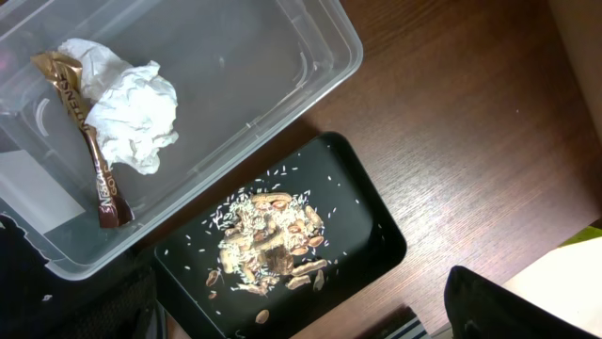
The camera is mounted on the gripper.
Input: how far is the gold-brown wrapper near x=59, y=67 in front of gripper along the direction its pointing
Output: About 210 mm
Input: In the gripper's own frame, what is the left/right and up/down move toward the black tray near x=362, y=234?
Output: Right: 82 mm; down: 173 mm
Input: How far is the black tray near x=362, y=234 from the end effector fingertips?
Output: About 319 mm
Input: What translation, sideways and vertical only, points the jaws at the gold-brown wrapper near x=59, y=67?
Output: Left: 215 mm; up: 41 mm
